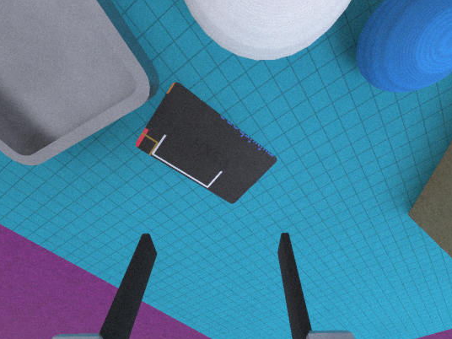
Where along the depth axis is the tray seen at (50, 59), counting from the camera in centimetres? Answer: 11.4
Is the separation between the ball seen at (419, 35) and the tool tip below 8 centimetres? True or false? Answer: False
Camera distance of the card in centimetres? Answer: 14.6
